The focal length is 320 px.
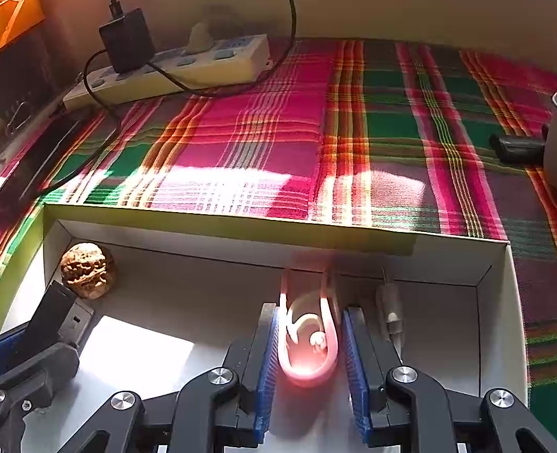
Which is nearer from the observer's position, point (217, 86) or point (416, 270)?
point (416, 270)

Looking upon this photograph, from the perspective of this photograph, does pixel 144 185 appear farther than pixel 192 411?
Yes

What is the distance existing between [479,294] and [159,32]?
0.466 metres

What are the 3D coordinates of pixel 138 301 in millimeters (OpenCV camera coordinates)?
(-71, 37, 148)

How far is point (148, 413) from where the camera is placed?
2.69 inches

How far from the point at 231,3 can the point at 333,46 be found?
14.2 centimetres

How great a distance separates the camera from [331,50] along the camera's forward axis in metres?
0.311

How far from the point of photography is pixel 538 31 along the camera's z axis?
235 millimetres

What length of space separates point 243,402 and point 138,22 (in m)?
0.370

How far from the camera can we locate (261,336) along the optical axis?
9.8 centimetres

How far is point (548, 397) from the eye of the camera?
8.6 cm

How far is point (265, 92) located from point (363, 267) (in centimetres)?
19.3

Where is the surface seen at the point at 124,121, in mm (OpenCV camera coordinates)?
(-155, -104, 282)

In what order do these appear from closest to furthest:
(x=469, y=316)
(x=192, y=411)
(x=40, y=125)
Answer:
(x=192, y=411)
(x=469, y=316)
(x=40, y=125)

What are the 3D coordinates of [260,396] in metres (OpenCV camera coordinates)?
(-0.005, 0.043, 0.074)

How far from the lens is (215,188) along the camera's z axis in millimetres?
191

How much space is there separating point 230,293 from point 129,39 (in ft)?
0.991

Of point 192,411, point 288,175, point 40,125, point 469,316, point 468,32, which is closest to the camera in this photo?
point 192,411

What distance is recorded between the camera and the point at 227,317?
0.137 metres

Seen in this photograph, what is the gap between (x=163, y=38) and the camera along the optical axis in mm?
374

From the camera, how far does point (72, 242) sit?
181mm

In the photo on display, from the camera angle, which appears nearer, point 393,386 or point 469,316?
point 393,386

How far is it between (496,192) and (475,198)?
1.8 cm
